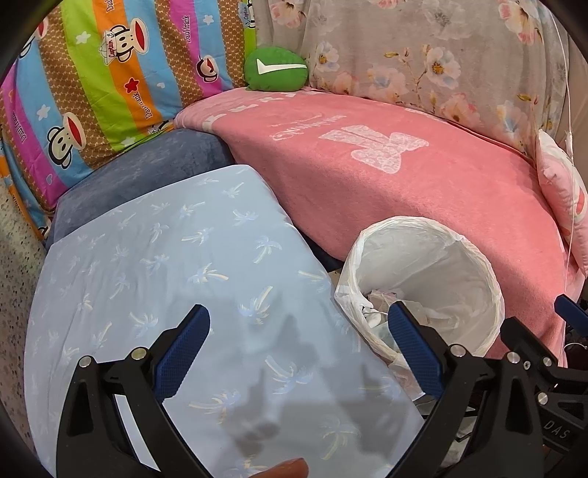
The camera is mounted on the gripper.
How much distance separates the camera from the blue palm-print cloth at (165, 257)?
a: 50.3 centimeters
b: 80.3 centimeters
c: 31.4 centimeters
c
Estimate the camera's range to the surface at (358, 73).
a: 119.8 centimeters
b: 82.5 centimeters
b
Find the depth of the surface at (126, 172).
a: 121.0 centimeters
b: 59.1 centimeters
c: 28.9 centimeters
b
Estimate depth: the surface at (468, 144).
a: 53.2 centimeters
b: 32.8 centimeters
a
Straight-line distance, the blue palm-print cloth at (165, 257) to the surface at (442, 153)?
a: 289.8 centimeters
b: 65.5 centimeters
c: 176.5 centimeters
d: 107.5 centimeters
b
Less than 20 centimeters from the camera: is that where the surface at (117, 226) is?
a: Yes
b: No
b
